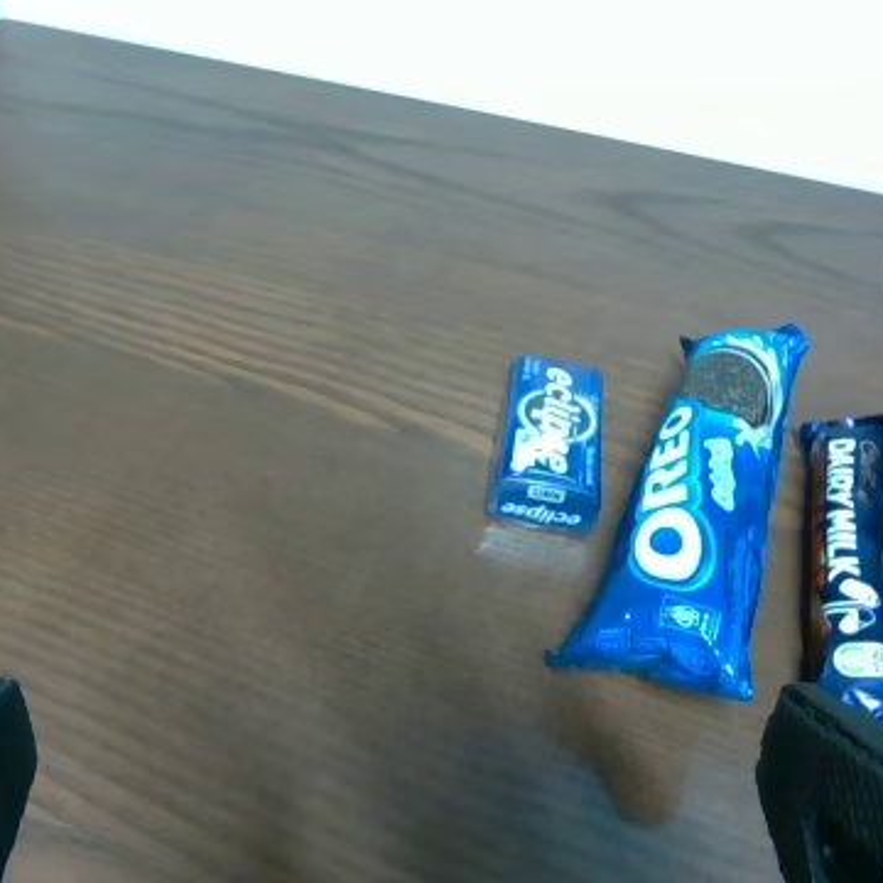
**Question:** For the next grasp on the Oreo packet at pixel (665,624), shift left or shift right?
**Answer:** right

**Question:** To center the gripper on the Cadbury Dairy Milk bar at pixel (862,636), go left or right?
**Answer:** right

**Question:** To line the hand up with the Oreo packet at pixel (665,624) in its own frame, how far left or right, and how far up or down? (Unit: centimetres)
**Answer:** right: 8.2 centimetres, down: 7.9 centimetres

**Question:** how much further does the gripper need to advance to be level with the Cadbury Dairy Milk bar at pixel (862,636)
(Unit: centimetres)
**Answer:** ~12.6 centimetres

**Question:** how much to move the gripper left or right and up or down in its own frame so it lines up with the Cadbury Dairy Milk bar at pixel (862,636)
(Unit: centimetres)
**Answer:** right: 14.8 centimetres, down: 9.1 centimetres

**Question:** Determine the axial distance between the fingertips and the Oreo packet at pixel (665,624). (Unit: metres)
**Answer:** ~0.116 metres

